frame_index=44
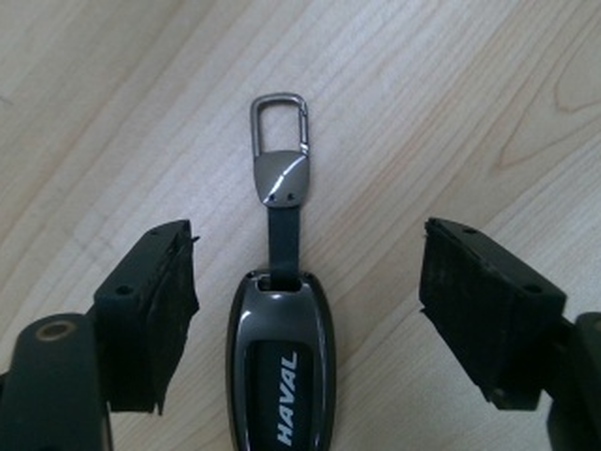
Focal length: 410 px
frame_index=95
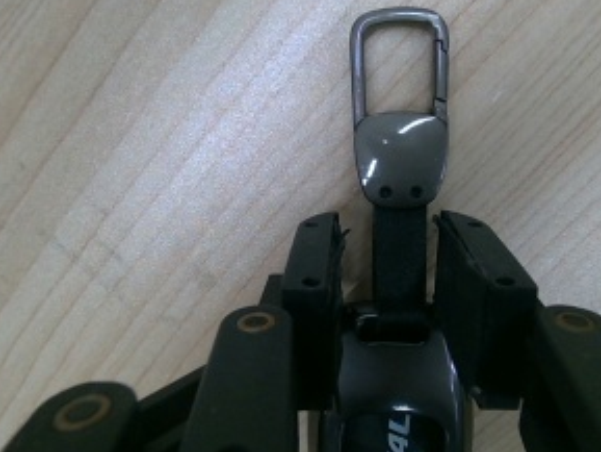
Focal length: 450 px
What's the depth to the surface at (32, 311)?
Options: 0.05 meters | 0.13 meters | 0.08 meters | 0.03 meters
0.13 meters
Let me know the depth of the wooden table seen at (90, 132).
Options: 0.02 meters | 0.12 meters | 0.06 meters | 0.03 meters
0.12 meters
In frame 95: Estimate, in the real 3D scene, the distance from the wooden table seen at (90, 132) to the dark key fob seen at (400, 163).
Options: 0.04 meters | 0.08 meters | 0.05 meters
0.08 meters
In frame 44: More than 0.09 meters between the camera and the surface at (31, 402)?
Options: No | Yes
No
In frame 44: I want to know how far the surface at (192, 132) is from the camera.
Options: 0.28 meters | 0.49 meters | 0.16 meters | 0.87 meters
0.16 meters
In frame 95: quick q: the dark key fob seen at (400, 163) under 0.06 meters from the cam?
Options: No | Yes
No
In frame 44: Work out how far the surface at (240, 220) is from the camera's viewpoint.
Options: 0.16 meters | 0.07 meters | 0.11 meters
0.16 meters
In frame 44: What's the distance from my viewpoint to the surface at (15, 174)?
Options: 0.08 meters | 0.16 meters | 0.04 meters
0.16 meters
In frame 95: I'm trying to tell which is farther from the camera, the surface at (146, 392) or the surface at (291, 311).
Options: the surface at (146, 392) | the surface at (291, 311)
the surface at (146, 392)
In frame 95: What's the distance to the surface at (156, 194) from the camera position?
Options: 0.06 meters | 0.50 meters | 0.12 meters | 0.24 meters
0.12 meters
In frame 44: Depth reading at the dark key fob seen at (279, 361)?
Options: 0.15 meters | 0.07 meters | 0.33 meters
0.15 meters
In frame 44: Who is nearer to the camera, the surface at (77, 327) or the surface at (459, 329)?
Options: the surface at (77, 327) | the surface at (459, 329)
the surface at (77, 327)
